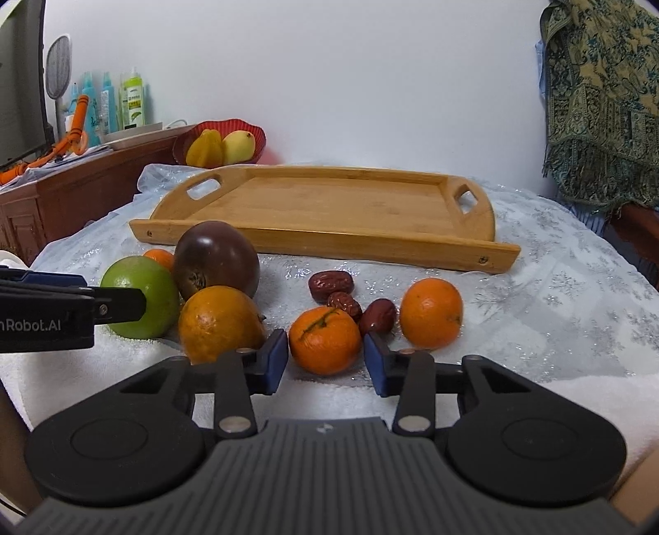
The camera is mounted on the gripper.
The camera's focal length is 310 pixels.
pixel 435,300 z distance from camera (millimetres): 159
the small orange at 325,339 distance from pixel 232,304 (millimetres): 51
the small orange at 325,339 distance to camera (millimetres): 144
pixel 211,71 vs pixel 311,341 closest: pixel 311,341
